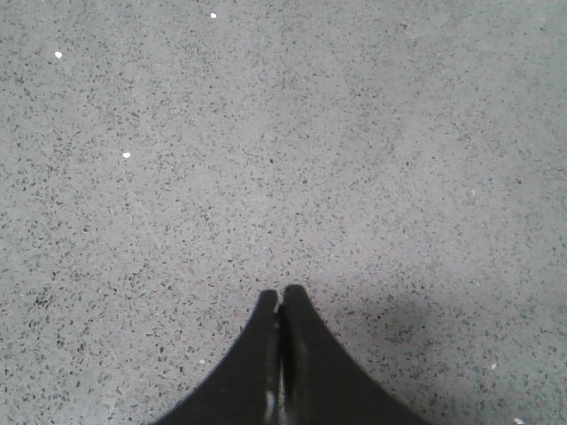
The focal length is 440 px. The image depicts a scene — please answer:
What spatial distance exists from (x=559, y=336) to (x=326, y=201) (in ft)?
0.51

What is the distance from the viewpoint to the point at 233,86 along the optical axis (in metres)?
0.32

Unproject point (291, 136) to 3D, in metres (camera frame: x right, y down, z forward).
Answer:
(0.007, -0.046, 0.307)

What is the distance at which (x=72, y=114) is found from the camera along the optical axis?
301mm

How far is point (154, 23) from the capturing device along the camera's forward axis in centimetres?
34.8

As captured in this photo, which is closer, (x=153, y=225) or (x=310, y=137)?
(x=153, y=225)

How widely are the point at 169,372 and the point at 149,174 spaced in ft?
0.40

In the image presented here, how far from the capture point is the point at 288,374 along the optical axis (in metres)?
0.10

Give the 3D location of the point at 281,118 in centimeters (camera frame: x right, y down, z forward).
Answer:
(0.1, -6.1, 31.4)

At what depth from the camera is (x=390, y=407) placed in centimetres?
6.4

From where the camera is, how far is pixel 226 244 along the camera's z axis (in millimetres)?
266

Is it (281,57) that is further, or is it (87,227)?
(281,57)

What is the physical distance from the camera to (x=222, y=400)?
67 millimetres

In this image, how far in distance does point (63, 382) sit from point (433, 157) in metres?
0.26

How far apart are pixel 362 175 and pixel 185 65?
15.7cm

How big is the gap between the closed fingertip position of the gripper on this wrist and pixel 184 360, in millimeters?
139

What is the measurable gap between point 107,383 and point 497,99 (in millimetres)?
327

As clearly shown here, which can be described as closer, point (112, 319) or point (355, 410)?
point (355, 410)

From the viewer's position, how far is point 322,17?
365 mm

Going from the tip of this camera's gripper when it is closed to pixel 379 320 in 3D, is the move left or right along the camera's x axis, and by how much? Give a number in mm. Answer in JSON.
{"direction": "right", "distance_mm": 54}

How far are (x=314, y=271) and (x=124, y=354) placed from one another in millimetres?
114

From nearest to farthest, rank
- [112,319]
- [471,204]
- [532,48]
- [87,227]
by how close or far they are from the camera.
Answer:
[112,319]
[87,227]
[471,204]
[532,48]

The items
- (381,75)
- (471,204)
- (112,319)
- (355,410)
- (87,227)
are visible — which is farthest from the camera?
(381,75)

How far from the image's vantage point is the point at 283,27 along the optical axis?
14.03 inches

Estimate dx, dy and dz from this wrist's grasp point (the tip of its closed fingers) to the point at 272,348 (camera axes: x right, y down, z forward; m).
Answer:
(-0.005, -0.004, -0.032)

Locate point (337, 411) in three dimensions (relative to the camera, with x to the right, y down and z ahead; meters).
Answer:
(0.008, 0.030, 0.063)

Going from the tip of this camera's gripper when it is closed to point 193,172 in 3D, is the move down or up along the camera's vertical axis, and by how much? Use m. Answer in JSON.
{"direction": "up", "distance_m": 0.052}
